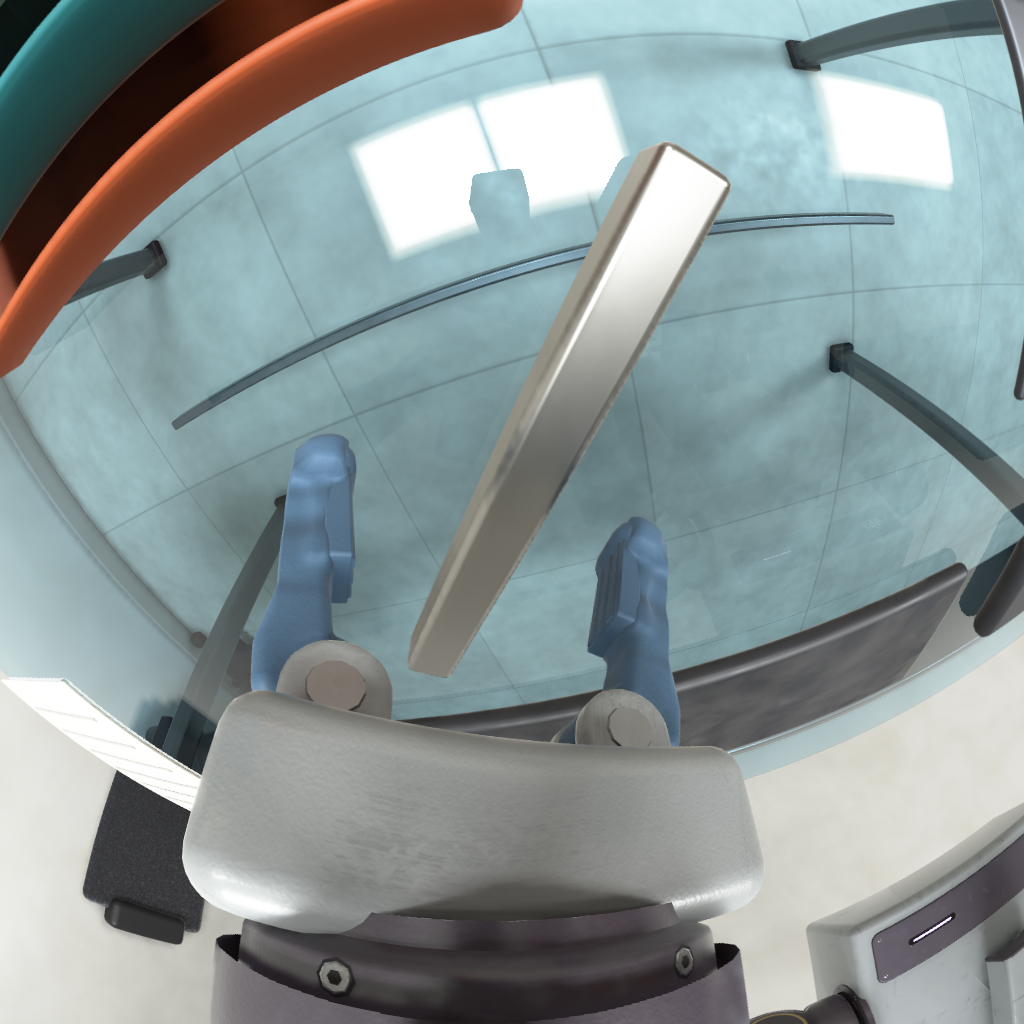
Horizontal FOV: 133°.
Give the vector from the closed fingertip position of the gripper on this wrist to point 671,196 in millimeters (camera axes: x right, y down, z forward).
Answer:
(38, -59, -57)

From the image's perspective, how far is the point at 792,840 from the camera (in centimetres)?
120.8

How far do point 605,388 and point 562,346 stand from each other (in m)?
0.013

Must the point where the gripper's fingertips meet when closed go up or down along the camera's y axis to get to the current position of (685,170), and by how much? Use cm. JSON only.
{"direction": "up", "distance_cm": 6.4}

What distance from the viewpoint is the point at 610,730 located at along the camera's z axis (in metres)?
0.068

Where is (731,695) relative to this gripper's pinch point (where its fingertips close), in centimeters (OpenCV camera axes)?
(12.1, 9.6, 7.3)

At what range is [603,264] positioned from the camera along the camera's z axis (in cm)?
7.6

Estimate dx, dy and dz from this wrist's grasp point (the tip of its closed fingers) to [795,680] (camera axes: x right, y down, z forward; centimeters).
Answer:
(16.2, 9.4, 7.2)

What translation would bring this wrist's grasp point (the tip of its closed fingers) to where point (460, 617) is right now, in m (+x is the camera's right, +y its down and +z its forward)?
(-0.009, 0.035, 0.015)

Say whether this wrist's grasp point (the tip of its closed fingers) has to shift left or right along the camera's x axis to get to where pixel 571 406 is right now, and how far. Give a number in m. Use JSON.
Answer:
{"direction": "right", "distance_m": 0.020}

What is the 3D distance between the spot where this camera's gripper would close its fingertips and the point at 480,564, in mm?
16

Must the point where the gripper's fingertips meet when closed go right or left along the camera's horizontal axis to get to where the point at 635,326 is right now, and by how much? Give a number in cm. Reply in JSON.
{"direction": "right", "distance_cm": 3.3}

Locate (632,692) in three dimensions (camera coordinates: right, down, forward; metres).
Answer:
(0.023, 0.034, 0.077)

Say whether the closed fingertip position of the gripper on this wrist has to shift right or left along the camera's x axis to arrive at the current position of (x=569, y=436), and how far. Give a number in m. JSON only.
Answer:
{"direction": "right", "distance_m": 0.020}

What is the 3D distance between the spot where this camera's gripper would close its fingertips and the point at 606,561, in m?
0.038

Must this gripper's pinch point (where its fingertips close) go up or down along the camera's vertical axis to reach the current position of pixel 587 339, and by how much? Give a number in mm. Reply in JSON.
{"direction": "up", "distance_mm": 34}

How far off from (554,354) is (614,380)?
0.047ft

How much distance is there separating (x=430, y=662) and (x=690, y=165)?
0.543 ft

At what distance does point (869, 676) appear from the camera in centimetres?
21.0

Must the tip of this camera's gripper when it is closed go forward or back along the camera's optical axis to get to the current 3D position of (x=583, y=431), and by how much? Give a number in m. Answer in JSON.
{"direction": "back", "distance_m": 0.024}
